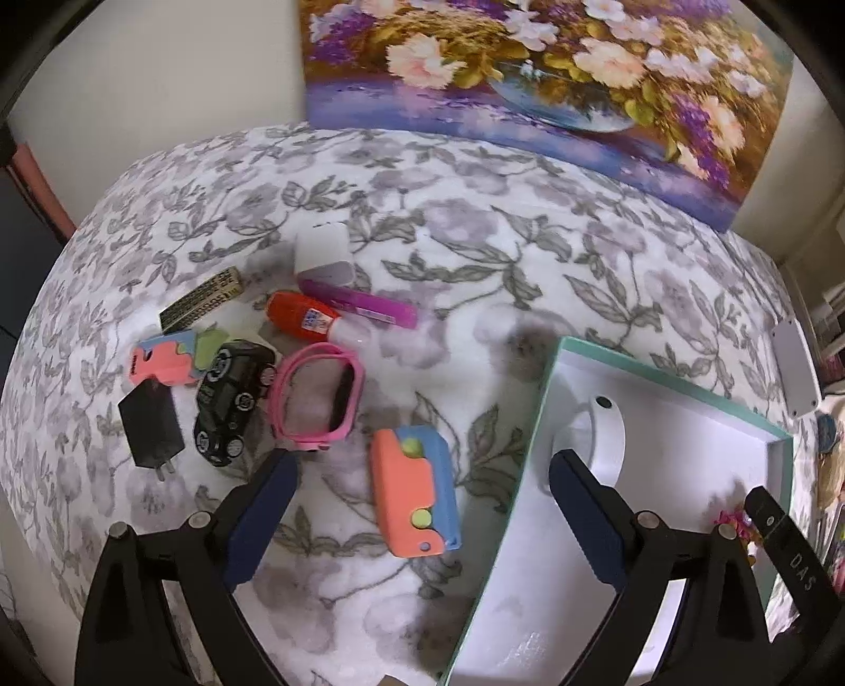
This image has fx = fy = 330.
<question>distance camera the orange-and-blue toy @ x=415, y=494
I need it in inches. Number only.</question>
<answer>6.1</answer>
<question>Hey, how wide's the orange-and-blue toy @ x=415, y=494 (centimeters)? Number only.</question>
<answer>4.3</answer>
